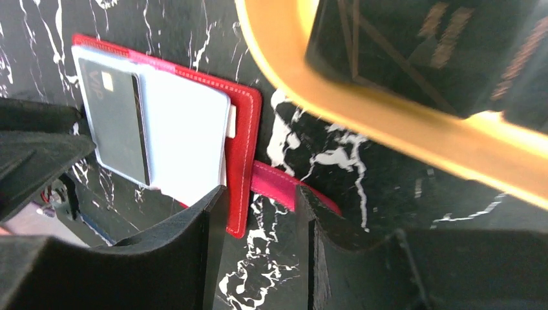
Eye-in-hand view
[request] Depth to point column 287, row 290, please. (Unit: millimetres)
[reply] 202 mm
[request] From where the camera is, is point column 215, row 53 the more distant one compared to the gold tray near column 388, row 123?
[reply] yes
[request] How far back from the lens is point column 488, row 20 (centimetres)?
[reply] 7.2 cm
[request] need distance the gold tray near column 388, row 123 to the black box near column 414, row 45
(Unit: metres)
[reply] 0.024 m
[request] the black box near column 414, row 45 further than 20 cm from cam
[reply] no
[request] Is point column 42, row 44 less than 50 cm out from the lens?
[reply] yes
